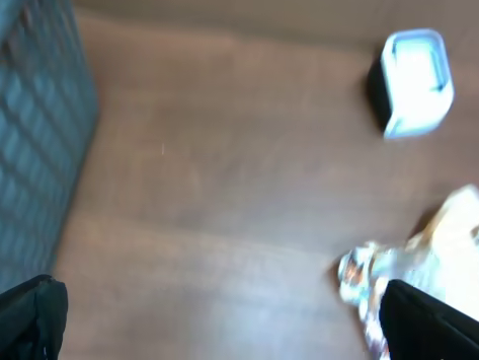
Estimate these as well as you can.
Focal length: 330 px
Looking down the gripper's axis, how far ahead of the tips is the packet? Give it in millimetres. Return JSON.
Answer: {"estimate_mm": 215}
Which direction, left or right, aligns the end effector with the packet? Return JSON.
Answer: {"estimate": "right"}
